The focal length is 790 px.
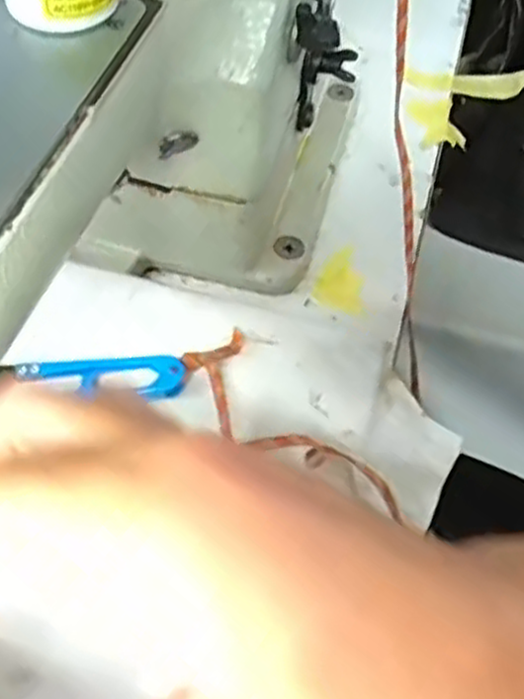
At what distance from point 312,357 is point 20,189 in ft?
0.538

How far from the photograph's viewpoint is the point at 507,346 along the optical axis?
0.634 m

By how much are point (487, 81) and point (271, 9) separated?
24.5 cm

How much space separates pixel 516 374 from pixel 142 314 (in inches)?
15.83

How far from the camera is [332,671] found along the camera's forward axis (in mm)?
123

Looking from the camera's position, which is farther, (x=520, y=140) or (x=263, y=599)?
(x=520, y=140)

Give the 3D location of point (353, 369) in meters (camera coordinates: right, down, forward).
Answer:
(0.040, 0.009, 0.346)

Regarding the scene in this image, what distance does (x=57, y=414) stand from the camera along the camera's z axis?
0.173m

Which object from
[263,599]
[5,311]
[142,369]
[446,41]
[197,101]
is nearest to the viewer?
[263,599]

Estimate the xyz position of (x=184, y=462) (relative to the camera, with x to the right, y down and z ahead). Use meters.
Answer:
(-0.012, 0.018, 0.129)

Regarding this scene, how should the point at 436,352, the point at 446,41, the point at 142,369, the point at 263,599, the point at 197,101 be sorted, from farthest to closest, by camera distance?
1. the point at 436,352
2. the point at 446,41
3. the point at 142,369
4. the point at 197,101
5. the point at 263,599

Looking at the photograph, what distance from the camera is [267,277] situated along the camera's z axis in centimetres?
38.4

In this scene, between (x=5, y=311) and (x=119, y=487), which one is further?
(x=5, y=311)

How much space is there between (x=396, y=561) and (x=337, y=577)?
0.054ft

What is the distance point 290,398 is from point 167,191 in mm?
105

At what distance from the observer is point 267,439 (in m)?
0.322

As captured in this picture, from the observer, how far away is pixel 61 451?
0.166 metres

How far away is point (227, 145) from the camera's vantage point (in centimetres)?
31.5

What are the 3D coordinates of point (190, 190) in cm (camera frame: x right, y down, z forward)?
(-3.1, -6.9, 34.2)

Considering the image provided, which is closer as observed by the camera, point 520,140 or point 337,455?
point 337,455

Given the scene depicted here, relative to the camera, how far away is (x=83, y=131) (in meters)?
0.233

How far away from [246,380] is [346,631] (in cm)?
21.8

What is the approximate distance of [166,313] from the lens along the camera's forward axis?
13.89 inches
